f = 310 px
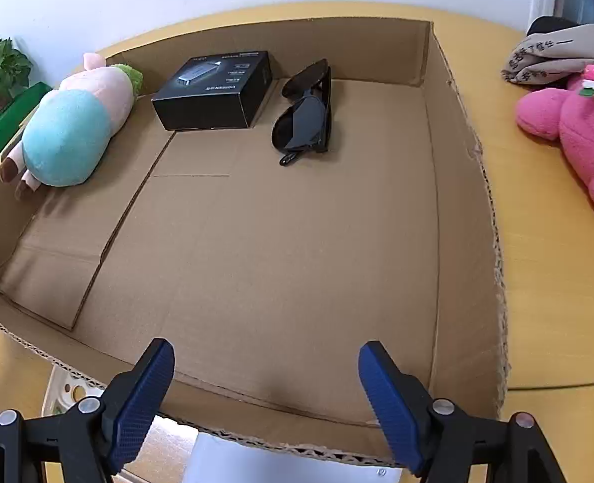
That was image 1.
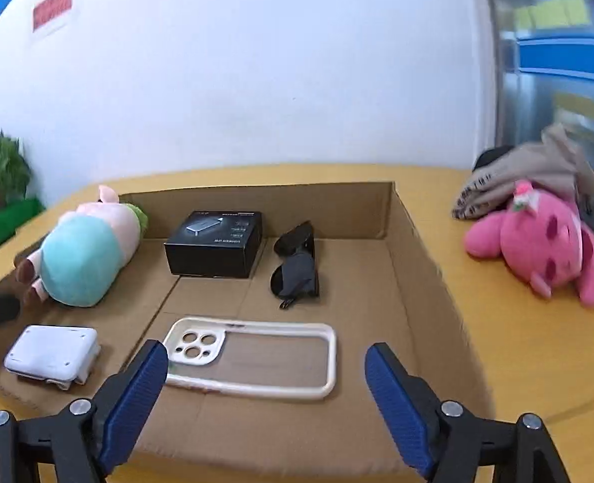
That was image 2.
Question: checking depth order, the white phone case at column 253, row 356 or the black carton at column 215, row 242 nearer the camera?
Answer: the white phone case

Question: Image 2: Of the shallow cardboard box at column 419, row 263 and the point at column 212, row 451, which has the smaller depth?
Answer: the point at column 212, row 451

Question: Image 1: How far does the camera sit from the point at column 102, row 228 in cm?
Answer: ~24.0 cm

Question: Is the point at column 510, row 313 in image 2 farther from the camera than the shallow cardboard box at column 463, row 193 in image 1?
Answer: yes

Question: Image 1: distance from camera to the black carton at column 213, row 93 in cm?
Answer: ~25.8 cm

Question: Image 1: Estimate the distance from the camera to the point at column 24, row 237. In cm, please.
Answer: ~25.3 cm

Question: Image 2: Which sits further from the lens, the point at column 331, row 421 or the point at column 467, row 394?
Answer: the point at column 331, row 421

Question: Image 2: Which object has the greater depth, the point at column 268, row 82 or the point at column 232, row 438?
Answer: the point at column 268, row 82

